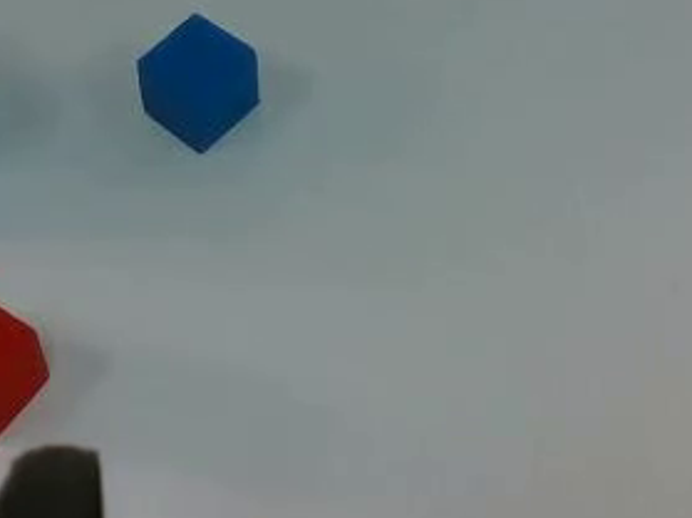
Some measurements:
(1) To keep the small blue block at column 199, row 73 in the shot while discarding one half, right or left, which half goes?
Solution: right
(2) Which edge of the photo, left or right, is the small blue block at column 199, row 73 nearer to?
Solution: left
